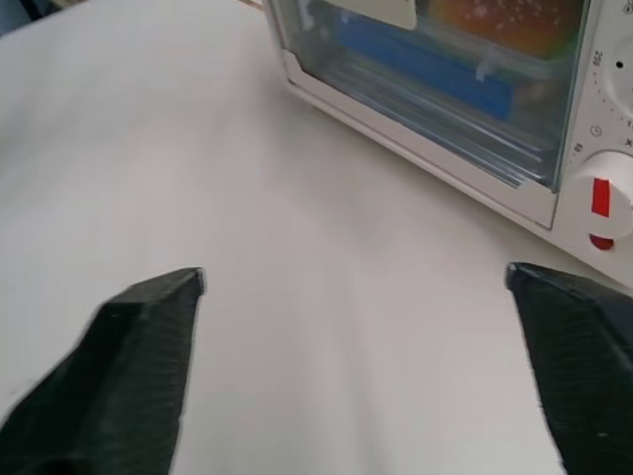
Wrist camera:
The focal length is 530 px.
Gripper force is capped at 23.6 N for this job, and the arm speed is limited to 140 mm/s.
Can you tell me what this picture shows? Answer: Two dark gripper fingers reach over a white surface, with a white toaster oven at the upper right that has a bun-like item visible behind its glass door.
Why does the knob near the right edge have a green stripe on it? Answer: The stripe is red, not green.
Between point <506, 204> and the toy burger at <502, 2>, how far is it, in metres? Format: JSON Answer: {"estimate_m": 0.105}
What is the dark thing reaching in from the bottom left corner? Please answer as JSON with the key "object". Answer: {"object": "gripper finger"}
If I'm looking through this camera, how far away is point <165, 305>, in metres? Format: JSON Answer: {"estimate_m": 0.082}
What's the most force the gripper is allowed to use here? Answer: 23.6 N
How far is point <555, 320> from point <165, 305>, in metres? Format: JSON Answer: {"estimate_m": 0.061}
